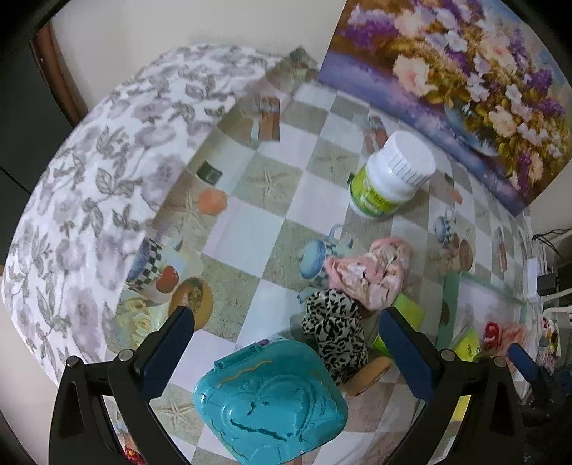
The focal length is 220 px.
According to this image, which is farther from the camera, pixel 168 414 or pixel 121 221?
pixel 121 221

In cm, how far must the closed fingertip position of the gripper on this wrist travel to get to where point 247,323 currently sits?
7.8

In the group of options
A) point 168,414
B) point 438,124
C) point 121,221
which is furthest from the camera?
point 438,124

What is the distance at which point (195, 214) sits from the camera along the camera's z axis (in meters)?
0.20

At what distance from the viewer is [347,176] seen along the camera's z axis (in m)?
0.26

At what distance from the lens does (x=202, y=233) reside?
0.662 feet

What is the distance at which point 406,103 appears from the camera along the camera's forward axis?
286 millimetres

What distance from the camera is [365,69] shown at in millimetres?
265

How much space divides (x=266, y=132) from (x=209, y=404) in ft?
0.92

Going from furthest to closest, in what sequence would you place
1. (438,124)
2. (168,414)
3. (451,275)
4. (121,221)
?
(438,124)
(451,275)
(121,221)
(168,414)

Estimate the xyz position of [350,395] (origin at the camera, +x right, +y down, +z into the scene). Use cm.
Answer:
(5.9, 13.3, 15.6)

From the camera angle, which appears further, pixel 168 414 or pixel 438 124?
pixel 438 124

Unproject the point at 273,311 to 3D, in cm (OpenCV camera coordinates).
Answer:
(-1.1, 6.1, 19.8)

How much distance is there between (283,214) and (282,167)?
6.0 cm

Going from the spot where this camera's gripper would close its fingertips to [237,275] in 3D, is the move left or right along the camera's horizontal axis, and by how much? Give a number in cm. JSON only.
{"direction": "left", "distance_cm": 4.4}

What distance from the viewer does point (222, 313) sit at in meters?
0.19

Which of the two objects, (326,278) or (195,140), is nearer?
(326,278)

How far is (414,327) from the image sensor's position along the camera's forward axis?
0.19 meters

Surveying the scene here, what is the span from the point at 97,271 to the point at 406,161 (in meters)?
0.32

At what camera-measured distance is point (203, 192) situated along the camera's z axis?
0.21 m

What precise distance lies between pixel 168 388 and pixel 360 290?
21.1cm

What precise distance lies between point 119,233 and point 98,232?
0.04 m

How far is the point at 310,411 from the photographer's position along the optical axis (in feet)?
0.32

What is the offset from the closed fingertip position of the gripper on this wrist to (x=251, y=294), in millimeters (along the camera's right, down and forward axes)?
(-31, 10, 68)

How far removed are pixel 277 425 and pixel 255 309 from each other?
0.371ft

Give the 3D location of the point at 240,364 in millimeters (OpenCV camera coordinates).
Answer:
(-25, 66, 107)

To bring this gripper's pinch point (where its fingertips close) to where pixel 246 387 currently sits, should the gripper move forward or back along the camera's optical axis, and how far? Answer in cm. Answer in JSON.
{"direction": "back", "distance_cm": 3.1}
